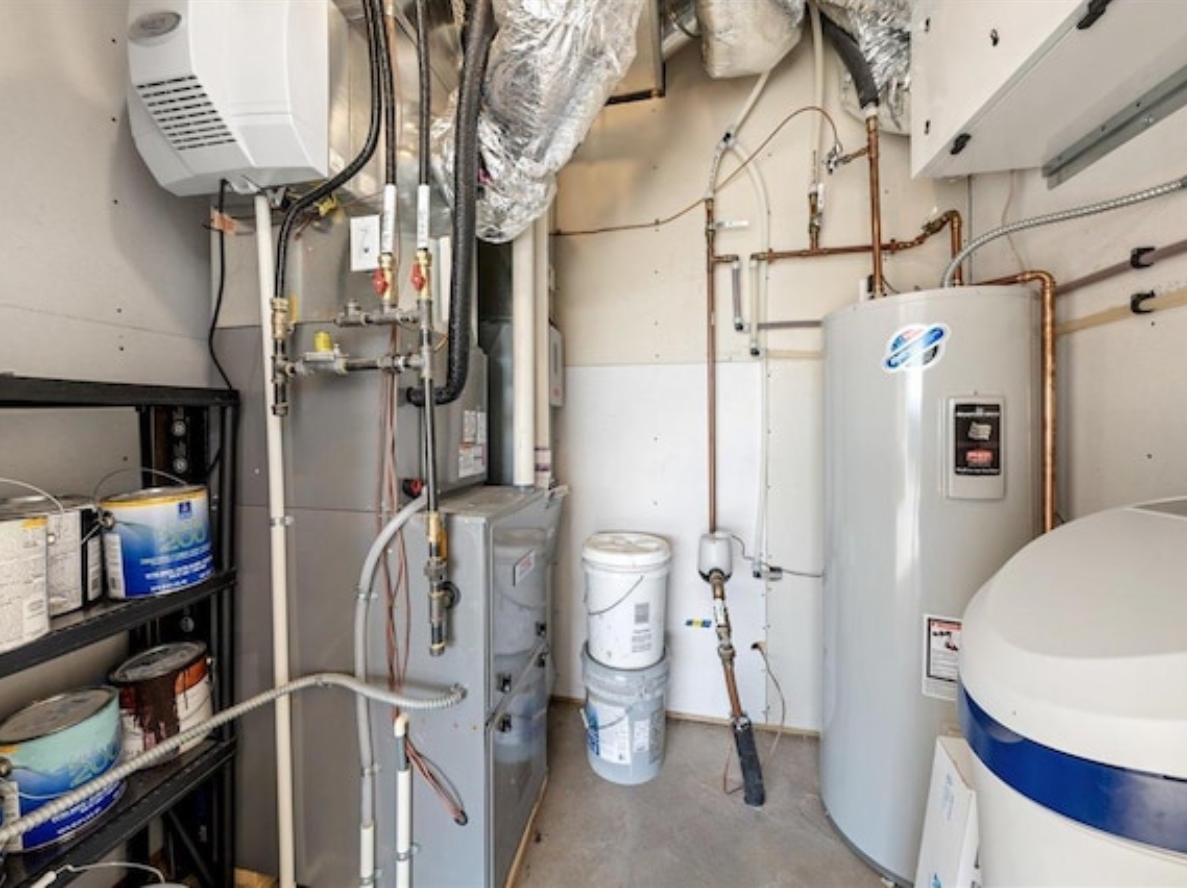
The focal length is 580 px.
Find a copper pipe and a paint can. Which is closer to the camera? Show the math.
Copper pipe: at (712, 357), depth ≈ 154.4 cm
Paint can: at (55, 761), depth ≈ 75.8 cm
Comparison: 75.8 < 154.4
Closer: paint can
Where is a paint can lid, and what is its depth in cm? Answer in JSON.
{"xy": [51, 716], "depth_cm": 80.7}
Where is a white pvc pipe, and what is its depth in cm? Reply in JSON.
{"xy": [543, 359], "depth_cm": 137.6}
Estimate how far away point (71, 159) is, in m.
0.912
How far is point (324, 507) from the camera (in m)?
0.983
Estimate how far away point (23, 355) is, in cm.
86.4
